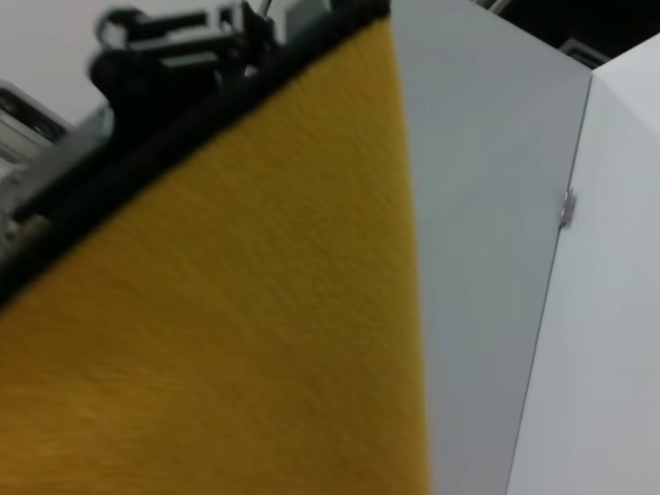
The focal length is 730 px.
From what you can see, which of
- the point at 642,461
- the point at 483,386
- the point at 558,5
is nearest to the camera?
the point at 642,461

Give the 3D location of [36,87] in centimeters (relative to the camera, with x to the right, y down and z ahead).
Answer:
(-27.0, -14.7, 69.7)

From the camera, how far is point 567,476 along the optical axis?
69.0 centimetres

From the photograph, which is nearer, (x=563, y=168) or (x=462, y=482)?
(x=462, y=482)

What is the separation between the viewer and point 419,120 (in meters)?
0.815

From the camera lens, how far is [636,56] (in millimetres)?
860

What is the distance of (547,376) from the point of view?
0.774m

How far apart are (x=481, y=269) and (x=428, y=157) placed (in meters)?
0.136

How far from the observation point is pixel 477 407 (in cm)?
74.4

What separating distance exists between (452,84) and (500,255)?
203 millimetres

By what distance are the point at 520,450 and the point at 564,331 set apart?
136 millimetres

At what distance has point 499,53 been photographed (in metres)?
0.864

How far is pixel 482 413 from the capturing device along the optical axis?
743 mm

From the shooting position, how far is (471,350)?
0.762 meters

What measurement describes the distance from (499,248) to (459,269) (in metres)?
0.062

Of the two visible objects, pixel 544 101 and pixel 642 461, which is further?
pixel 544 101

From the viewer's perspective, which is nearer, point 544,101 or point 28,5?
point 28,5

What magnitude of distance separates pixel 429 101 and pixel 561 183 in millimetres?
192

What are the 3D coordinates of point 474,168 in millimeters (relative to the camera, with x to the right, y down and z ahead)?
(163, -89, 827)

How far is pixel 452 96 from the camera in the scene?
83.4 cm

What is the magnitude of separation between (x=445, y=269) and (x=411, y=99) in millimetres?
194

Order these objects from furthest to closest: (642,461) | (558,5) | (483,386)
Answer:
(558,5), (483,386), (642,461)

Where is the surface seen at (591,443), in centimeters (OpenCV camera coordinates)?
(24.6, 18.5, 68.2)
